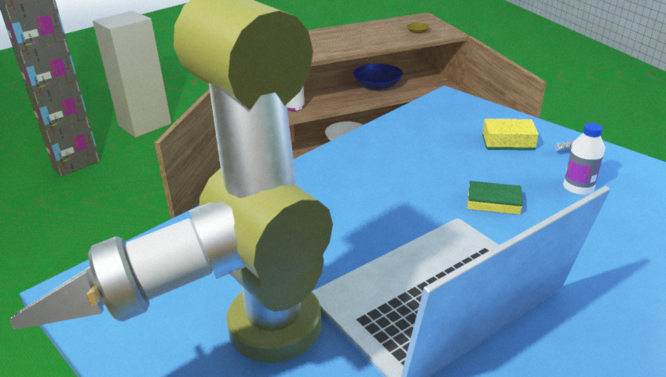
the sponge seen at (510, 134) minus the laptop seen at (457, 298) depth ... 55.7 centimeters
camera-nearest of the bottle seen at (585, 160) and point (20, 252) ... The bottle seen at (585, 160)
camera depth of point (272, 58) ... 57.1 centimeters
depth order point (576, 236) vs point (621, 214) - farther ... Point (621, 214)
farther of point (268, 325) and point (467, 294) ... Point (268, 325)
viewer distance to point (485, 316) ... 75.4 centimeters
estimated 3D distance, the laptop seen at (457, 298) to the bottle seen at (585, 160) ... 53.7 centimeters
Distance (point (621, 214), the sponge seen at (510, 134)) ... 27.5 centimeters
